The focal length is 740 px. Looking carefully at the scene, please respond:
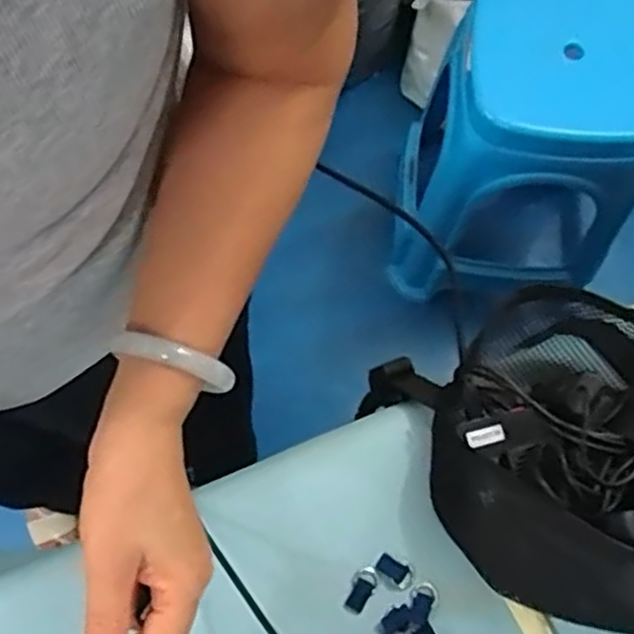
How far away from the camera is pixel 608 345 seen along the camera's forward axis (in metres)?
0.574

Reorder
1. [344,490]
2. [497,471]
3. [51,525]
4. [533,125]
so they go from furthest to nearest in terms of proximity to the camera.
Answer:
[51,525]
[533,125]
[344,490]
[497,471]

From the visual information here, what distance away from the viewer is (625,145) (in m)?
1.010

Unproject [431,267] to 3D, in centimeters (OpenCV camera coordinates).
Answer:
(20.3, -8.3, 133.7)

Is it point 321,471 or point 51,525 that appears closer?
point 321,471

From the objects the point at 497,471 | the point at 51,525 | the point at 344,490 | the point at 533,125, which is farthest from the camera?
the point at 51,525

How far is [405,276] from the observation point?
1.374 metres

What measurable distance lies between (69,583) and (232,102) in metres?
0.448

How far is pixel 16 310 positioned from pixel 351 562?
292 millimetres

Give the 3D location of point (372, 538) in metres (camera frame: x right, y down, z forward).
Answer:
(0.040, 0.162, 0.522)

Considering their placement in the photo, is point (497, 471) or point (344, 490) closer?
point (497, 471)

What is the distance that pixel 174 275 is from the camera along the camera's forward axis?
37.7cm

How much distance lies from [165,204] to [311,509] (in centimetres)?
25.6

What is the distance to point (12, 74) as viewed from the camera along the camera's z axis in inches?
8.27

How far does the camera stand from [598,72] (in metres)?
1.005

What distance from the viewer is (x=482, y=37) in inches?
40.88

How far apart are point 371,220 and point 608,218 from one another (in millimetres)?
433

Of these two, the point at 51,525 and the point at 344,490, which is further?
the point at 51,525

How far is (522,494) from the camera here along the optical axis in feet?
1.516

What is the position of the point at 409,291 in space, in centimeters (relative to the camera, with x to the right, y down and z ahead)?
(16.9, -4.0, 137.2)

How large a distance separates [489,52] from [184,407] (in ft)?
2.677

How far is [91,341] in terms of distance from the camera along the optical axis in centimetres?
44.3

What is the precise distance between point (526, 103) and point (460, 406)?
0.605 metres
